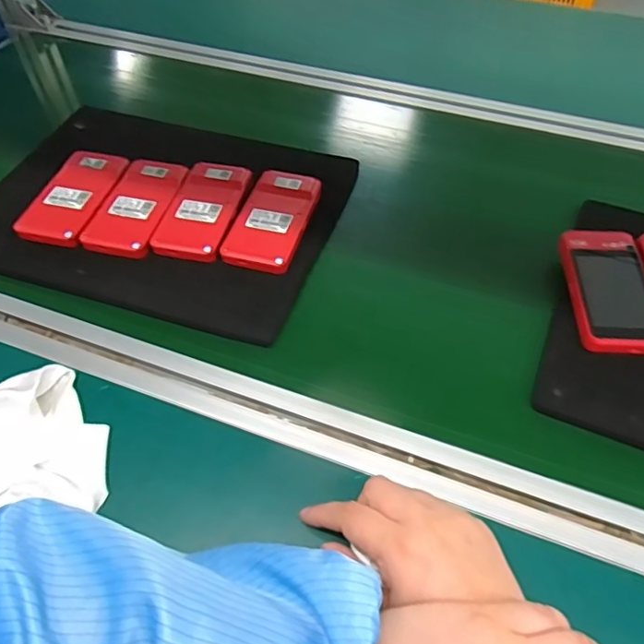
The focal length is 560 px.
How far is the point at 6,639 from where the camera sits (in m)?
0.270

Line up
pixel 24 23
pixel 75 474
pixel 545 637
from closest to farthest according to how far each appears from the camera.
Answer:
pixel 545 637 < pixel 75 474 < pixel 24 23

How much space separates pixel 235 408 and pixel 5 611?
0.195 metres

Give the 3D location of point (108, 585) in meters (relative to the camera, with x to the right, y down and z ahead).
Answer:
(-0.104, 0.129, 0.286)

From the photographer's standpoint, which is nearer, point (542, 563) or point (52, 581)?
point (52, 581)

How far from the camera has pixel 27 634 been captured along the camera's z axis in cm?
27.1

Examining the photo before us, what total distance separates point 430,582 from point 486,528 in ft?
0.184

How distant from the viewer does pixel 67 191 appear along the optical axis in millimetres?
556

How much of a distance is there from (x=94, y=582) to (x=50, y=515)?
0.049 meters

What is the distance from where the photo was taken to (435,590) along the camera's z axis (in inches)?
11.72

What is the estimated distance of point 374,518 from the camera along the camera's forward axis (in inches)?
12.94

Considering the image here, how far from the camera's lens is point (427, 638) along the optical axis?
0.275 meters

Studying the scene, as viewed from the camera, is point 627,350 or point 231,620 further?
point 627,350

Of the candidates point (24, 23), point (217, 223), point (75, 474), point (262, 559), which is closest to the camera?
point (262, 559)

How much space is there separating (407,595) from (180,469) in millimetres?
190

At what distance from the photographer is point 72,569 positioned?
293 millimetres

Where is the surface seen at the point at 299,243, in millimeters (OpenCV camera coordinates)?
(-21, -74, 521)

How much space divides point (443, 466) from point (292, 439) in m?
0.112

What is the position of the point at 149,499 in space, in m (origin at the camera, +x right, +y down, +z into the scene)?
(-0.121, 0.125, 0.408)

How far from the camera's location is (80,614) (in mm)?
280

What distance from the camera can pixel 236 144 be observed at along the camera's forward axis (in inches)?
23.44

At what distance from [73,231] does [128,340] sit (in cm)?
12.3

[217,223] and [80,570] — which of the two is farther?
[217,223]
